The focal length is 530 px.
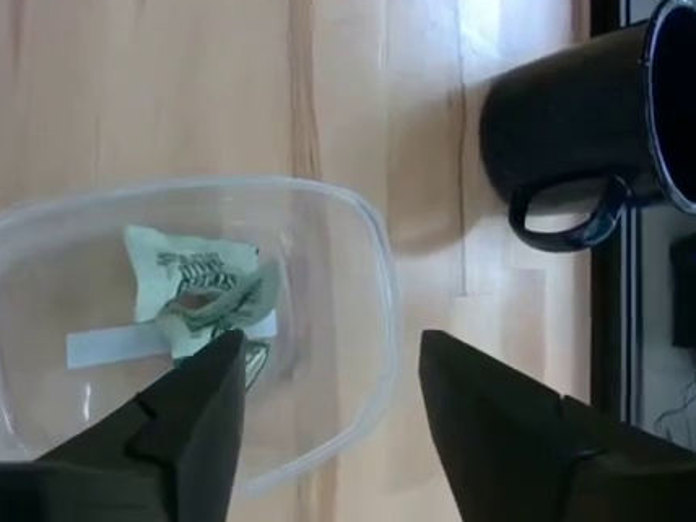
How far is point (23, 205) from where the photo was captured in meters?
0.16

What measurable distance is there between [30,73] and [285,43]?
0.10 m

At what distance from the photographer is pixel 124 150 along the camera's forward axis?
0.601ft

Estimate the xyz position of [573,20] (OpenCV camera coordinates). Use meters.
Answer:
(0.146, -0.157, 0.363)

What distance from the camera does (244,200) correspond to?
21.3 cm

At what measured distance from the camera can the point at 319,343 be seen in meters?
0.24

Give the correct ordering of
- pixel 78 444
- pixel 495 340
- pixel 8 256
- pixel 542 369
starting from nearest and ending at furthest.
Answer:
pixel 78 444, pixel 8 256, pixel 495 340, pixel 542 369

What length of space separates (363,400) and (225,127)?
0.456 feet

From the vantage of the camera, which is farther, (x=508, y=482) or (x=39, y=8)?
(x=39, y=8)

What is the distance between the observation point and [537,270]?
1.107 feet

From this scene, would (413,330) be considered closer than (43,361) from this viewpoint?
No

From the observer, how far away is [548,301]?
34.5 cm

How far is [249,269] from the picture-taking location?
0.21 meters

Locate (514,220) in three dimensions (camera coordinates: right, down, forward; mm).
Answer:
(88, -22, 294)

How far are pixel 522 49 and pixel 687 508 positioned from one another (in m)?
0.33

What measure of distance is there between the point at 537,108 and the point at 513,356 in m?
0.14

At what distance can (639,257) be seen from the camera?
373 millimetres

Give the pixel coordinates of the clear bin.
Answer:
[38,304]
